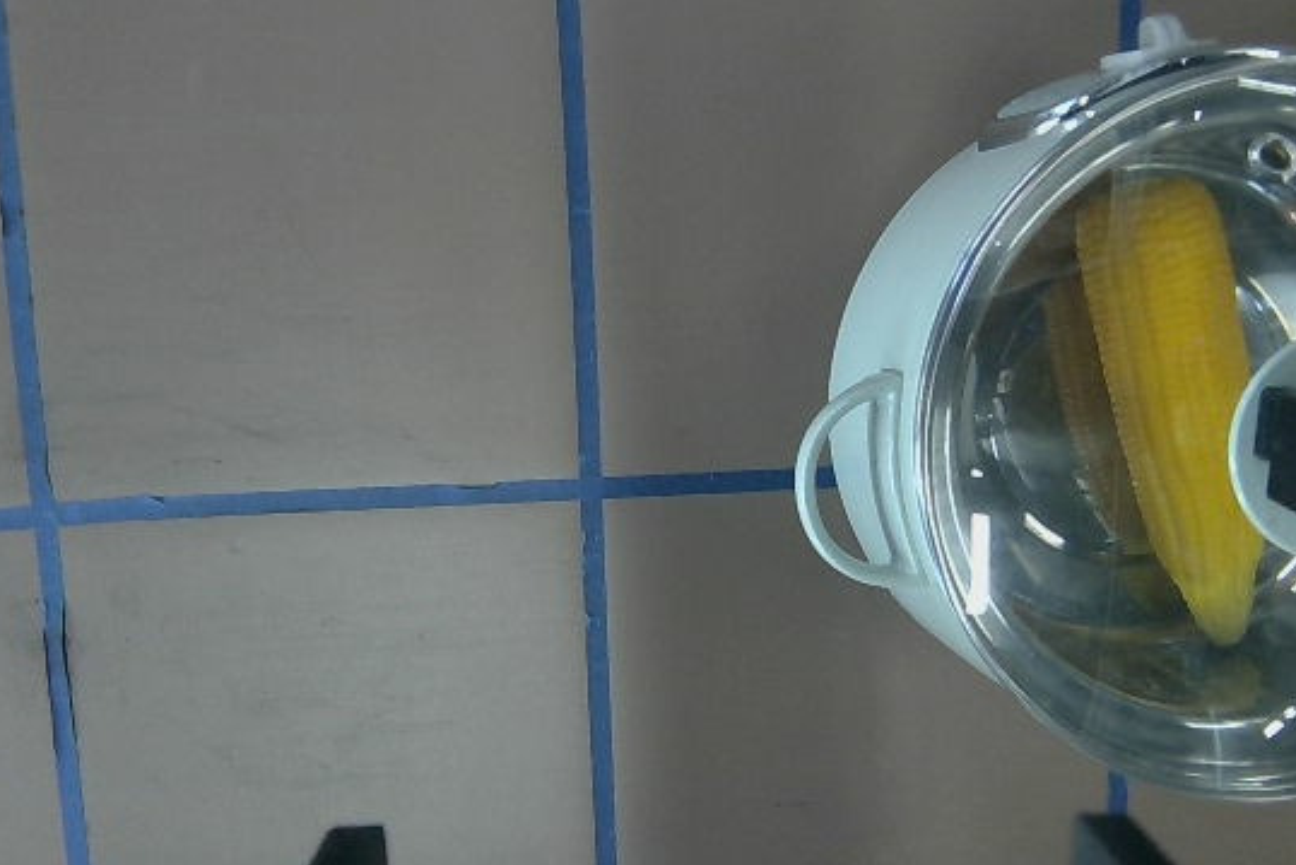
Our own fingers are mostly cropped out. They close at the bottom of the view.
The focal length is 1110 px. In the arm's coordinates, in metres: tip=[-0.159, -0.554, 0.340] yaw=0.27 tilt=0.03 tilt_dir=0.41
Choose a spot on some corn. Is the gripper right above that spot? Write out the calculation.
Corn: at (1159, 283)
Spot straight below the gripper: (641, 496)
Gap right in the picture: about 0.183 m
Gap up in the picture: about 0.090 m
Picture right, in the arm's axes = (cos(yaw), sin(yaw)) = (cos(0.27), sin(0.27)) = (0.964, 0.267)
Picture up, in the arm's axes = (-sin(yaw), cos(yaw)) = (-0.267, 0.964)
Move = gap right * picture right + gap up * picture up = 0.183 * (0.964, 0.267) + 0.090 * (-0.267, 0.964) = (0.152, 0.136) m
Goal = tip + move = (-0.159, -0.554) + (0.152, 0.136) = (-0.007, -0.418) m
Length of the move = sqrt(0.152^2 + 0.136^2) = 0.204 m
Lined up (within 0.02 m)? 0.204 >= 0.02, so no
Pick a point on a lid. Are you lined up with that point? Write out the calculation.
Lid: at (1159, 418)
Spot straight below the gripper: (641, 496)
Gap right in the picture: about 0.189 m
Gap up in the picture: about 0.041 m
Picture right, in the arm's axes = (cos(yaw), sin(yaw)) = (cos(0.27), sin(0.27)) = (0.964, 0.267)
Picture up, in the arm's axes = (-sin(yaw), cos(yaw)) = (-0.267, 0.964)
Move = gap right * picture right + gap up * picture up = 0.189 * (0.964, 0.267) + 0.041 * (-0.267, 0.964) = (0.171, 0.090) m
Goal = tip + move = (-0.159, -0.554) + (0.171, 0.090) = (0.012, -0.464) m
Length of the move = sqrt(0.171^2 + 0.090^2) = 0.193 m
Lined up (within 0.02 m)? 0.193 >= 0.02, so no
